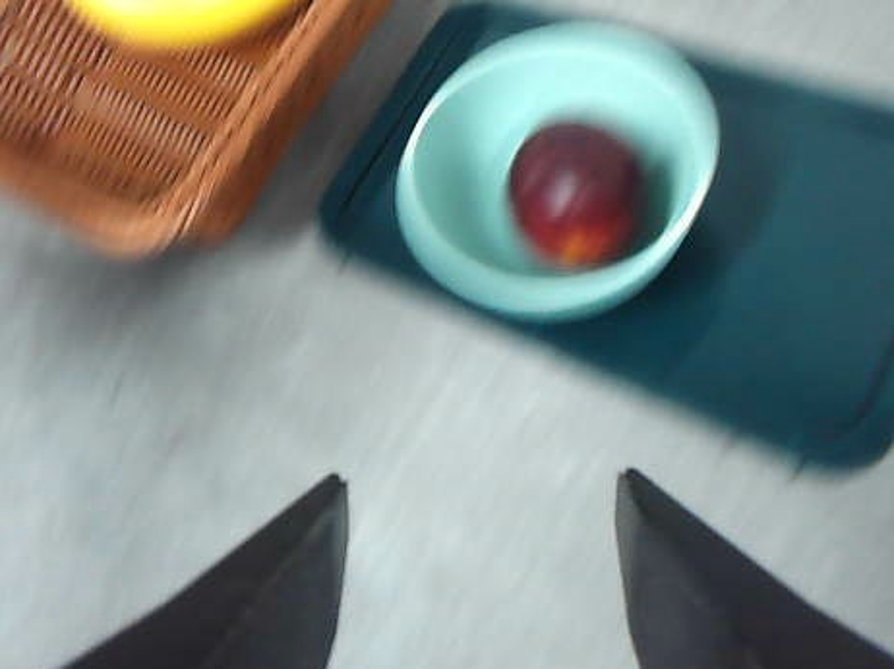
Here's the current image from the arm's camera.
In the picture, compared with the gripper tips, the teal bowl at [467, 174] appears higher.
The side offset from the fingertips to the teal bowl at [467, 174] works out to 0.5 cm to the left.
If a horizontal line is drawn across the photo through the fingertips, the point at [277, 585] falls below it.
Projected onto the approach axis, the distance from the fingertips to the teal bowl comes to 26.5 cm.
